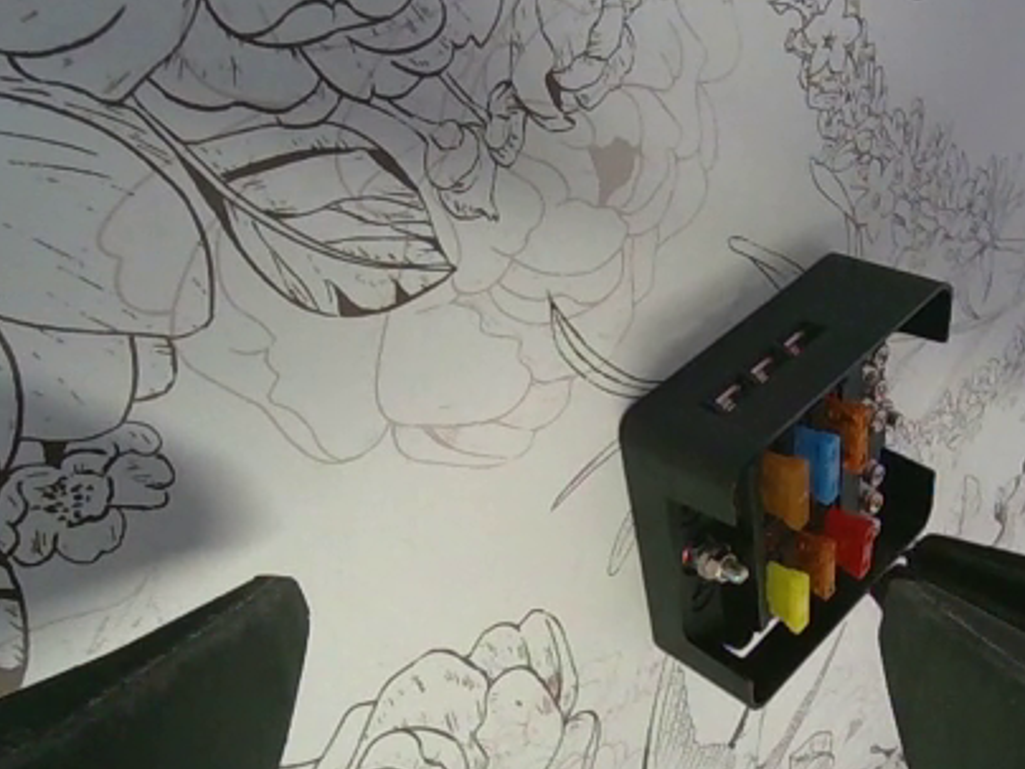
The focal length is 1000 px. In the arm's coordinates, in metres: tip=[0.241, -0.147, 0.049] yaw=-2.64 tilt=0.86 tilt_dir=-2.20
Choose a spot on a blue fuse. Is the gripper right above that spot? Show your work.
Blue fuse: at (823, 450)
Spot straight below the gripper: (378, 484)
Error right in the picture ≈ 0.095 m
Error up in the picture ≈ -0.019 m (measured parallel to the ground, though from here the point appears above the landing spot)
Picture right, in the arm's axes = (cos(yaw), sin(yaw)) = (cos(-2.64), sin(-2.64)) = (-0.877, -0.481)
Picture up, in the arm's axes = (-sin(yaw), cos(yaw)) = (0.481, -0.877)
Move = error right · picture right + error up · picture up = 0.095 · (-0.877, -0.481) + (-0.019) · (0.481, -0.877) = (-0.092, -0.029) m
New position = tip + move = (0.241, -0.147) + (-0.092, -0.029) = (0.149, -0.176) m
Length of the move = √((-0.092)² + (-0.029)²) = 0.096 m
Lined up (within 0.02 m)? 0.096 ≥ 0.02, so no
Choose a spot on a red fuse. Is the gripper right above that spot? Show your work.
Red fuse: at (851, 531)
Spot straight below the gripper: (378, 484)
Error right in the picture ≈ 0.114 m
Error up in the picture ≈ -0.051 m
Picture right, in the arm's axes = (cos(yaw), sin(yaw)) = (cos(-2.64), sin(-2.64)) = (-0.877, -0.481)
Picture up, in the arm's axes = (-sin(yaw), cos(yaw)) = (0.481, -0.877)
Move = error right · picture right + error up · picture up = 0.114 · (-0.877, -0.481) + (-0.051) · (0.481, -0.877) = (-0.125, -0.010) m
New position = tip + move = (0.241, -0.147) + (-0.125, -0.010) = (0.116, -0.157) m
Length of the move = √((-0.125)² + (-0.010)²) = 0.125 m
Lined up (within 0.02 m)? 0.125 ≥ 0.02, so no
